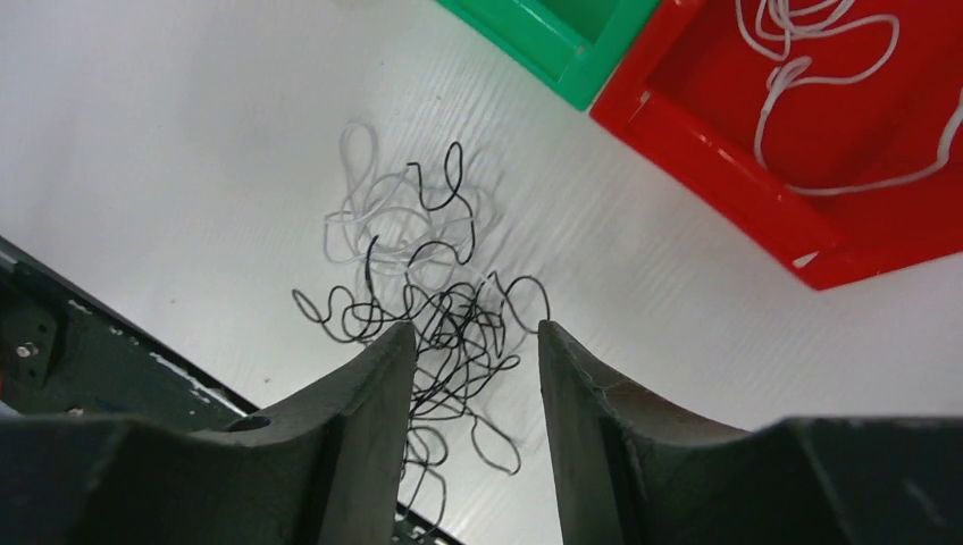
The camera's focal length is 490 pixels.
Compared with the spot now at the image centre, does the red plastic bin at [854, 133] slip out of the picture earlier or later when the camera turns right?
Later
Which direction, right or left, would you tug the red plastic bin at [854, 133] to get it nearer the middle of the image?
Left
